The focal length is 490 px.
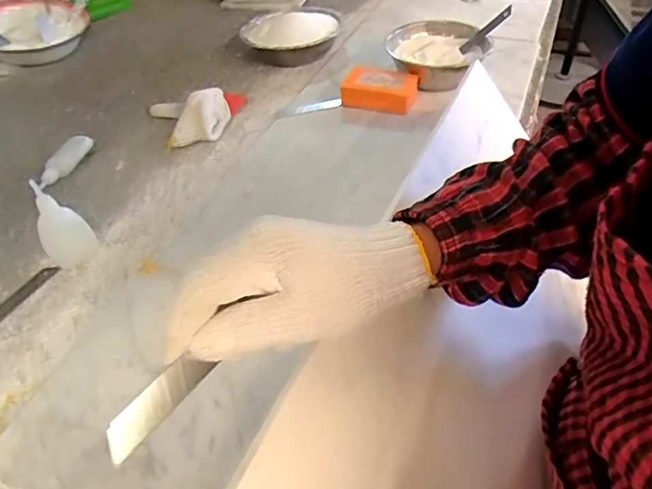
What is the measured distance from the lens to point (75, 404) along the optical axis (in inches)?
15.74

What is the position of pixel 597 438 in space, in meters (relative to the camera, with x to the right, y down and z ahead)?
(0.144, 0.103, 0.256)

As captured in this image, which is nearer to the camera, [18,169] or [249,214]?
[249,214]

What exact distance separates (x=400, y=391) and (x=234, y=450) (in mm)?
129

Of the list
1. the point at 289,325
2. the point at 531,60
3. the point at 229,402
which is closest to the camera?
the point at 289,325

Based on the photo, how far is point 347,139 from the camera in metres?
0.615

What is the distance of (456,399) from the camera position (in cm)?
37.1

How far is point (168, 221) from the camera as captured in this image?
21.61 inches

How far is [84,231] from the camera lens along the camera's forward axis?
1.659 ft

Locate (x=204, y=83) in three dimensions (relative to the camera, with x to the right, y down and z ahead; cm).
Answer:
(-19.5, -26.0, 80.7)

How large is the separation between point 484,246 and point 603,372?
9.9 centimetres

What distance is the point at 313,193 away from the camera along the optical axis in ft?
1.789

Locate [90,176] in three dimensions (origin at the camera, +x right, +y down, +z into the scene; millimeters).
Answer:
(-294, -86, 632)

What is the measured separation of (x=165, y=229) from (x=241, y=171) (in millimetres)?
111

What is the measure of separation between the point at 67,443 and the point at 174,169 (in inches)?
13.62

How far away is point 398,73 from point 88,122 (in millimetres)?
452

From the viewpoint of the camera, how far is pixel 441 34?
2.379 feet

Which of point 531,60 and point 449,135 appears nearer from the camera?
point 449,135

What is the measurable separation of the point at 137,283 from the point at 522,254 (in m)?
0.360

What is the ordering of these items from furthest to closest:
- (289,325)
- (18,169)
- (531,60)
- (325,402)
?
(531,60), (18,169), (325,402), (289,325)

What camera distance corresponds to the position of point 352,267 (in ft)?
0.827

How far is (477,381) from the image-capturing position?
0.395 metres

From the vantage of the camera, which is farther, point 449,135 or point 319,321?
point 449,135
